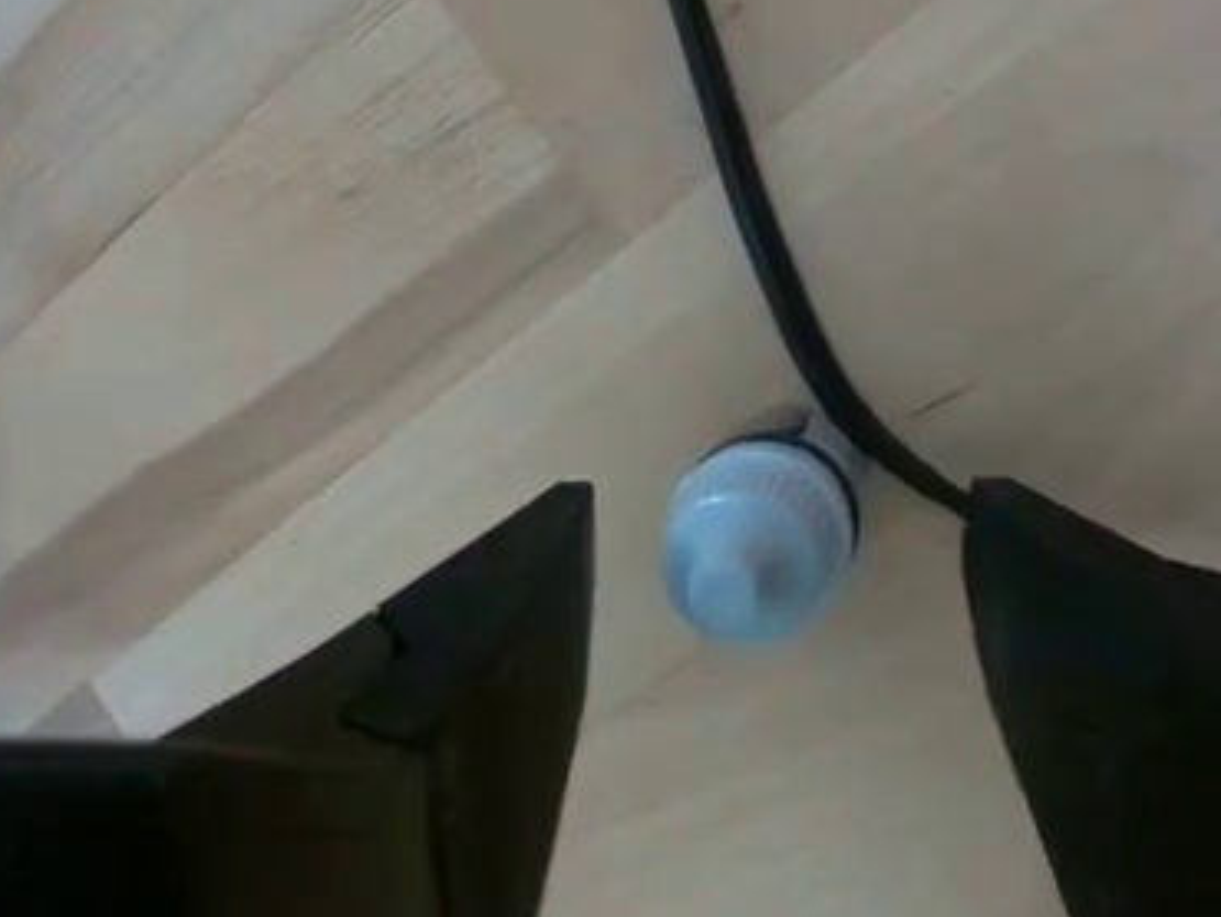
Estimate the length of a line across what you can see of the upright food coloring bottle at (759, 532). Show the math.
Actual size ≈ 2.0 cm
Edge pixels: (738, 435), (783, 638)
Size in pixels = sqrt((783 - 738)^2 + (638 - 435)^2) = 208 px
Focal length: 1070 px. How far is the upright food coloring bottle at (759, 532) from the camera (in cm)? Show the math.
Distance from the camera = focal length * actual size / size in pixels = 1070 * 2.0 / 208 = 10.3 cm
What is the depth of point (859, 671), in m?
0.126
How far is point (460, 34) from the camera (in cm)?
13.3
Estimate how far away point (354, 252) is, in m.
0.138
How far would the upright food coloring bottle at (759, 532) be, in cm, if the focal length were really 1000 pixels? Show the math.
Distance from the camera = focal length * actual size / size in pixels = 1000 * 2.0 / 208 = 9.6 cm
